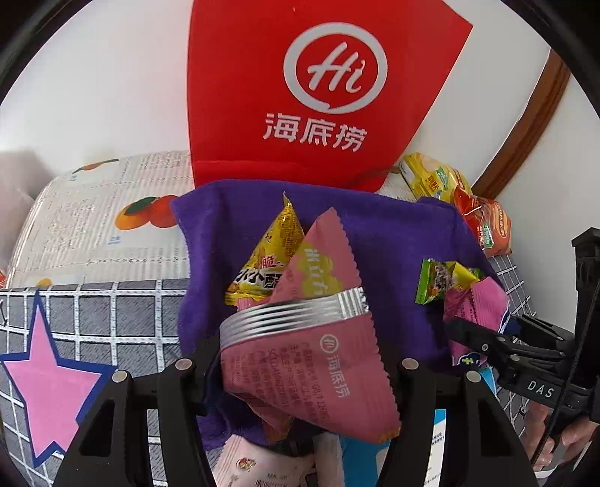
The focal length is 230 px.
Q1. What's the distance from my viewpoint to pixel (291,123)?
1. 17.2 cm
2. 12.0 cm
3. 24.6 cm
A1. 1.

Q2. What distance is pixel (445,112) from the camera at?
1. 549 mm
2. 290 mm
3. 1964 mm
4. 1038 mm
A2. 2.

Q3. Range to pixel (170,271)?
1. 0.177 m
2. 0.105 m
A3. 1.

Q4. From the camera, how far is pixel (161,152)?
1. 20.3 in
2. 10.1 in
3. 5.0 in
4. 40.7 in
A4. 2.

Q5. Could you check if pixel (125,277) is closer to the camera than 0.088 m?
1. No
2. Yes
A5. 1.

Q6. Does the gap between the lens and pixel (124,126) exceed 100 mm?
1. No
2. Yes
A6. 2.

